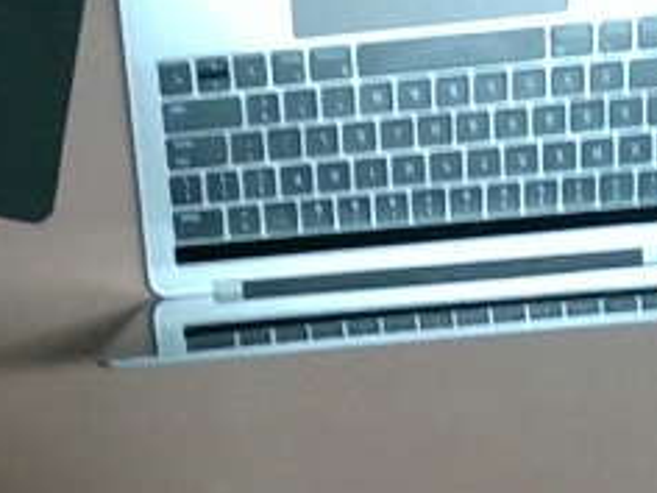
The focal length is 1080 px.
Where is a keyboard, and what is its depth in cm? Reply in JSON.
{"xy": [527, 129], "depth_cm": 53.6}
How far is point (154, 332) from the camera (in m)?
0.562
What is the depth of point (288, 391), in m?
0.580
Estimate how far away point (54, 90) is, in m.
0.550
